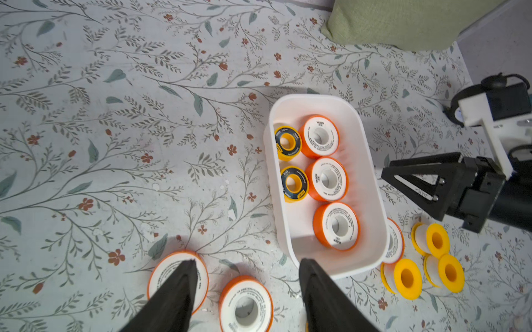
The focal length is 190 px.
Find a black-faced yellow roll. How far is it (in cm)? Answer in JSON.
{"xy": [287, 135], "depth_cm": 32.0}
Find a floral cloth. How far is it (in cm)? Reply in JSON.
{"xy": [141, 89], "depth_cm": 29.0}
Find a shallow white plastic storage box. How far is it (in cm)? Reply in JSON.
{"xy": [294, 107], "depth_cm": 30.6}
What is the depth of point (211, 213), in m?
0.275
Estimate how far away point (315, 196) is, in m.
0.313
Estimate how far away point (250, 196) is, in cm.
29.5
